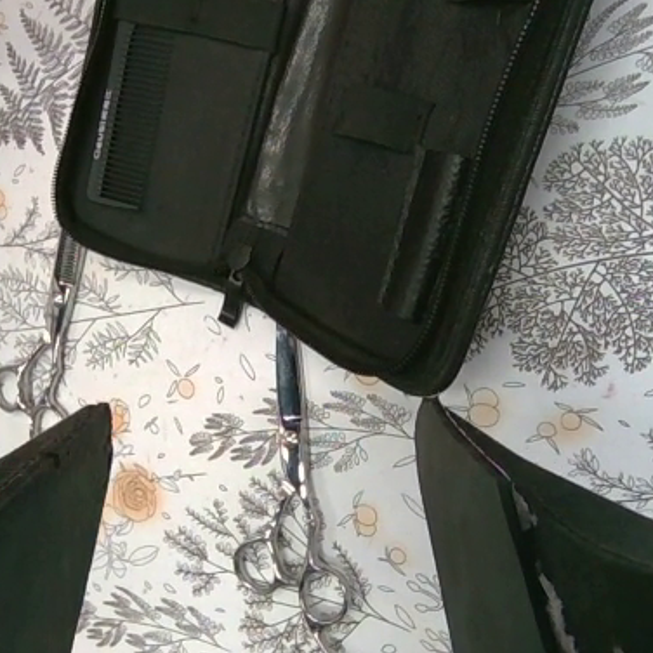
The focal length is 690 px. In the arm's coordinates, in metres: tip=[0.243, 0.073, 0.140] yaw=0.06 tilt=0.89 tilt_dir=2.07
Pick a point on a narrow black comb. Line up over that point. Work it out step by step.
Narrow black comb: pixel (143, 49)
Where the gripper would land: (387, 368)
Offset right in the image ≈ -0.120 m
Offset up in the image ≈ 0.126 m
Image right, in the arm's axes = (cos(yaw), sin(yaw)) = (cos(0.06), sin(0.06)) = (0.998, 0.060)
Image up, in the arm's axes = (-sin(yaw), cos(yaw)) = (-0.060, 0.998)
Move = offset right * image right + offset up * image up = -0.120 * (0.998, 0.060) + 0.126 * (-0.060, 0.998) = (-0.127, 0.119) m
Target = tip + move = (0.243, 0.073) + (-0.127, 0.119) = (0.116, 0.192) m
Length of the move = sqrt((-0.127)^2 + 0.119^2) = 0.174 m
Lined up before moving (within 0.02 m)? 0.174 >= 0.02, so no
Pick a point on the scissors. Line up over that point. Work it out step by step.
Scissors: pixel (306, 575)
Where the gripper would land: (387, 368)
Offset right in the image ≈ -0.048 m
Offset up in the image ≈ -0.098 m
Image right, in the arm's axes = (cos(yaw), sin(yaw)) = (cos(0.06), sin(0.06)) = (0.998, 0.060)
Image up, in the arm's axes = (-sin(yaw), cos(yaw)) = (-0.060, 0.998)
Move = offset right * image right + offset up * image up = -0.048 * (0.998, 0.060) + (-0.098) * (-0.060, 0.998) = (-0.042, -0.101) m
Target = tip + move = (0.243, 0.073) + (-0.042, -0.101) = (0.201, -0.028) m
Length of the move = sqrt((-0.042)^2 + (-0.101)^2) = 0.109 m
Lined up before moving (within 0.02 m)? 0.109 >= 0.02, so no
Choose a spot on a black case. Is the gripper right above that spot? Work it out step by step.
Black case: pixel (313, 106)
Where the gripper would land: (387, 368)
Offset right in the image ≈ -0.041 m
Offset up in the image ≈ 0.095 m
Image right, in the arm's axes = (cos(yaw), sin(yaw)) = (cos(0.06), sin(0.06)) = (0.998, 0.060)
Image up, in the arm's axes = (-sin(yaw), cos(yaw)) = (-0.060, 0.998)
Move = offset right * image right + offset up * image up = -0.041 * (0.998, 0.060) + 0.095 * (-0.060, 0.998) = (-0.047, 0.092) m
Target = tip + move = (0.243, 0.073) + (-0.047, 0.092) = (0.196, 0.165) m
Length of the move = sqrt((-0.047)^2 + 0.092^2) = 0.103 m
Lined up (within 0.02 m)? 0.103 >= 0.02, so no
